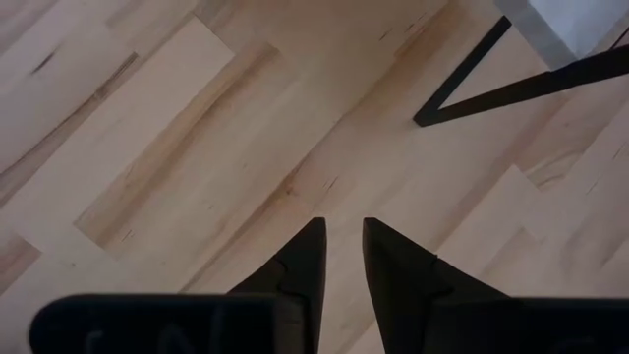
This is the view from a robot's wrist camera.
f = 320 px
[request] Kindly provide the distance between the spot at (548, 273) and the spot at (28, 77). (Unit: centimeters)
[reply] 46.2 centimeters
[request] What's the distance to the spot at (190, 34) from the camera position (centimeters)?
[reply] 24.1 centimeters
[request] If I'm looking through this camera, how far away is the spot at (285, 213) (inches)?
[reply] 10.2 inches
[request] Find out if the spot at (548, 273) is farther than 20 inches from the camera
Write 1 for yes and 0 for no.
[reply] 0
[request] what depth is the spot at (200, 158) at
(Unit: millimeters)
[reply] 247 millimeters
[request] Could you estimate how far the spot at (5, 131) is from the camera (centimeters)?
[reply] 22.6 centimeters
